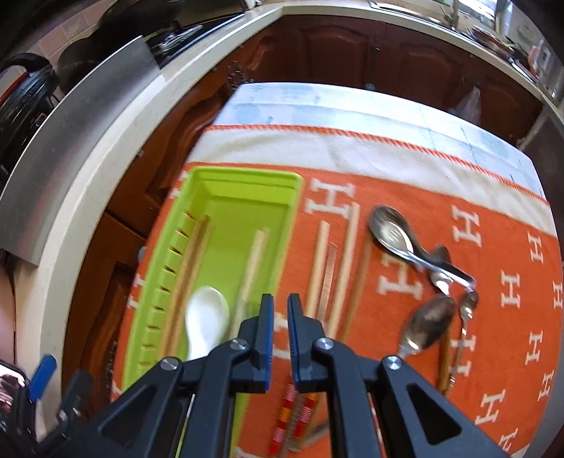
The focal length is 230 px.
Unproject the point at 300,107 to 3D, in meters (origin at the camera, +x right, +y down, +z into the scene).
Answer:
(0.030, -0.192, 0.315)

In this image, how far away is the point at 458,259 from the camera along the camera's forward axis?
0.615ft

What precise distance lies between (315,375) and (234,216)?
0.637 feet

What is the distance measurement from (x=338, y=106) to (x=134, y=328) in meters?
0.39

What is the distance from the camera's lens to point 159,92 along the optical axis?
233 millimetres

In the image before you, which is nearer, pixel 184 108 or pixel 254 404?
pixel 254 404

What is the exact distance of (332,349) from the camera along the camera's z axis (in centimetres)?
7.3

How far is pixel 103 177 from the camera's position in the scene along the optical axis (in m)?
0.19

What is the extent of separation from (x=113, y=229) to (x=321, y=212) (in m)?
0.27

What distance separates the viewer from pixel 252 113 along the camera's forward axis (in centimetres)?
32.2

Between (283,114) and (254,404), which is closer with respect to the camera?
(254,404)

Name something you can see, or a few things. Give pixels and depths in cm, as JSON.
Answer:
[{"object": "white spoon", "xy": [207, 315], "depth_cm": 18.8}, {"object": "lime green tray", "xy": [241, 205], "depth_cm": 24.2}]

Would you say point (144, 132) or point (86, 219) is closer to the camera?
point (86, 219)

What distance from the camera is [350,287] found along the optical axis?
0.636ft

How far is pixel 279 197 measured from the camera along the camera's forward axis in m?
0.23

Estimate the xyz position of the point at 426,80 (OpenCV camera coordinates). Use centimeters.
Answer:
(53.5, -56.3, 56.2)

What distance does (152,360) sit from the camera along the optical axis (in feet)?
0.56

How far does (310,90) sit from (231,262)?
317 millimetres
